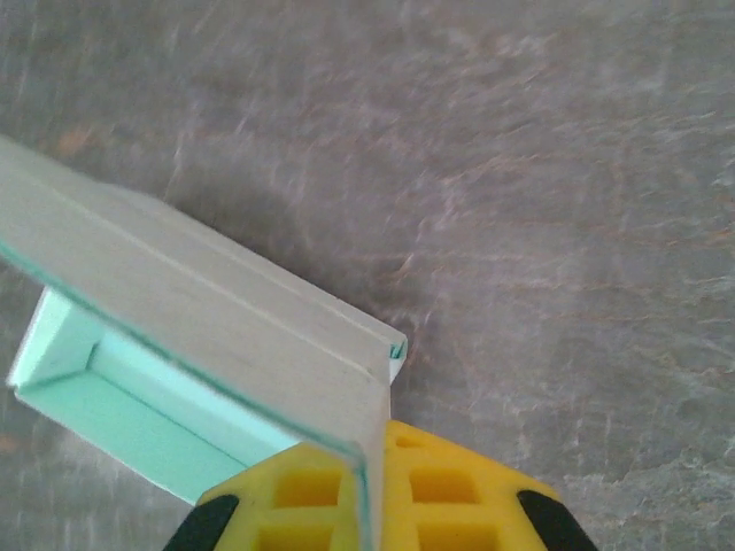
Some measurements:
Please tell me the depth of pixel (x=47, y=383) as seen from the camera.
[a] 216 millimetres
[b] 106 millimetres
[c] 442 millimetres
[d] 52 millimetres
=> [a] 216 millimetres
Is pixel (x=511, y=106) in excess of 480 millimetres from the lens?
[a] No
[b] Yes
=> [a] No
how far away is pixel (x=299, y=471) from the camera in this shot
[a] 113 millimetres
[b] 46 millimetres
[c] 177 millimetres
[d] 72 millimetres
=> [d] 72 millimetres
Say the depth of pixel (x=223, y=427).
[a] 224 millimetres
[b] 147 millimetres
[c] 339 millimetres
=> [a] 224 millimetres
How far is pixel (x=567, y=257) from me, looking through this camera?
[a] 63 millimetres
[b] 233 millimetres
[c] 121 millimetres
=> [b] 233 millimetres
